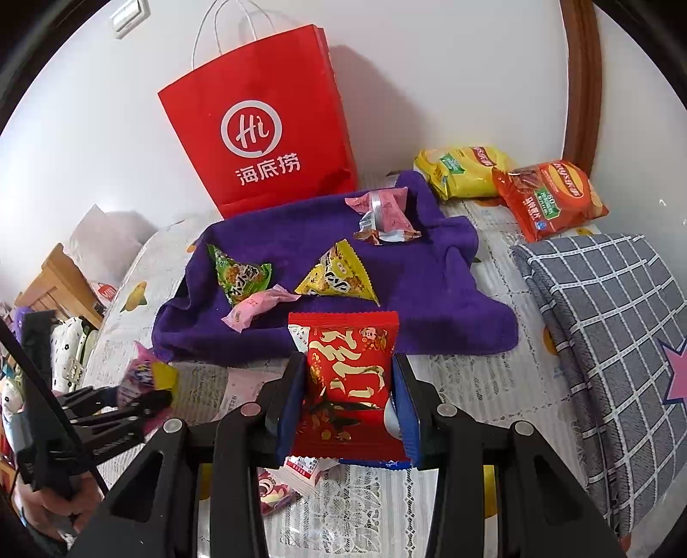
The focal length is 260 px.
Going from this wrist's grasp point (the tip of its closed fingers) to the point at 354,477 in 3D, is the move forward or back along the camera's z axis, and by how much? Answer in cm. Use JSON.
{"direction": "forward", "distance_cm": 3.4}

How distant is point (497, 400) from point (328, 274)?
184mm

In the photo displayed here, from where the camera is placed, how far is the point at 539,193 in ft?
0.838

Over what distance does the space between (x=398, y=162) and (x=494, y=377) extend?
1.292 ft

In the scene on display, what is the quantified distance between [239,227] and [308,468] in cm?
33.1

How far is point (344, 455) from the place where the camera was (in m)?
0.093

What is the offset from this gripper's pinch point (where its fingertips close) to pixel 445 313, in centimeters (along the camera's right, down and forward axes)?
(7.6, -2.0, 6.9)

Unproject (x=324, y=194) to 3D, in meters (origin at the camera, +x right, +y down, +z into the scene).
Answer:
(-0.034, -0.142, 0.362)

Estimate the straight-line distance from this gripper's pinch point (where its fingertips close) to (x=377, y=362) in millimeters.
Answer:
27

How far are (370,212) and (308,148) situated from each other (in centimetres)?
12.8

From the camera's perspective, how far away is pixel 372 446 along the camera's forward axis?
93 mm

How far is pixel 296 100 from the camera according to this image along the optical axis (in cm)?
25.2

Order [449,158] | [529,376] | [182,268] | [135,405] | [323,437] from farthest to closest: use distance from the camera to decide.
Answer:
1. [182,268]
2. [449,158]
3. [529,376]
4. [135,405]
5. [323,437]

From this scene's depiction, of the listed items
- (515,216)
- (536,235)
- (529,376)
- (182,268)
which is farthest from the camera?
(182,268)

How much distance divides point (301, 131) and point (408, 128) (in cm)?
20.6

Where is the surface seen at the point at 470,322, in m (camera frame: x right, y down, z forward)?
(0.098, 0.024, 0.195)

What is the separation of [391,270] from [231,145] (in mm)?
270

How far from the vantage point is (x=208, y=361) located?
0.245 metres

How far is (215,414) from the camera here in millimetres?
213

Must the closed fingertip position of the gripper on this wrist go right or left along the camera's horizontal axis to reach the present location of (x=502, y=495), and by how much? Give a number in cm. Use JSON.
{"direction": "right", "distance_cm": 4.3}

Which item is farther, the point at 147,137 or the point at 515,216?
the point at 147,137

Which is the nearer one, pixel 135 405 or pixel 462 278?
pixel 135 405

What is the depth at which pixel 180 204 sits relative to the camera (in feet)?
1.565

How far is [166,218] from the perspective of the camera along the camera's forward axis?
0.500 m

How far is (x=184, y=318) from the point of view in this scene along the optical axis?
0.904 feet

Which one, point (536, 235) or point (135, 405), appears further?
point (536, 235)

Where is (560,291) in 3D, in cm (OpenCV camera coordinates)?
(19.5, -0.1, 18.4)
